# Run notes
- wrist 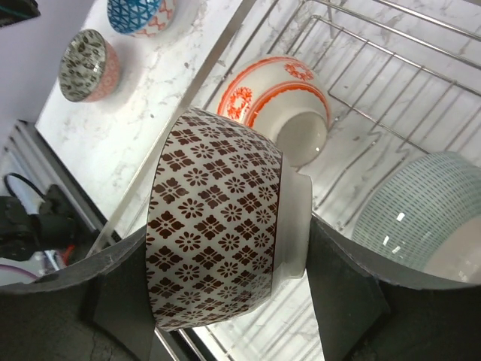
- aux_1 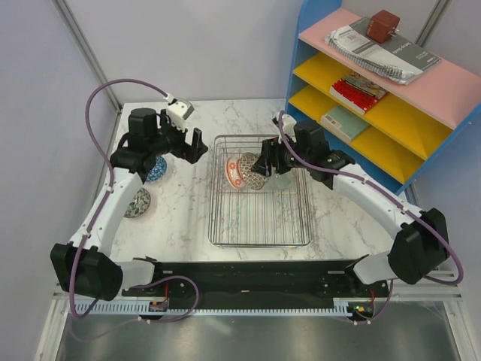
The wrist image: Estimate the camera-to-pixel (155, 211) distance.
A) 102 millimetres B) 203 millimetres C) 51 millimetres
A) 102 millimetres
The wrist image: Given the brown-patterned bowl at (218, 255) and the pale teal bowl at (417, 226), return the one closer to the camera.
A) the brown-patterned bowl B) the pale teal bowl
A) the brown-patterned bowl
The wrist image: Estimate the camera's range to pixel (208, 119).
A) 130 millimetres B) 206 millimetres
A) 130 millimetres
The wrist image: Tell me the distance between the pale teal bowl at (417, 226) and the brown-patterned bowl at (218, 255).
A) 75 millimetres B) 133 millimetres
B) 133 millimetres
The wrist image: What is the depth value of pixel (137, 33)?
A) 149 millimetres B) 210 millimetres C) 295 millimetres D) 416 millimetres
D) 416 millimetres
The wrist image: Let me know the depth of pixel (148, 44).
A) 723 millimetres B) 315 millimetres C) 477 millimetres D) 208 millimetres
C) 477 millimetres
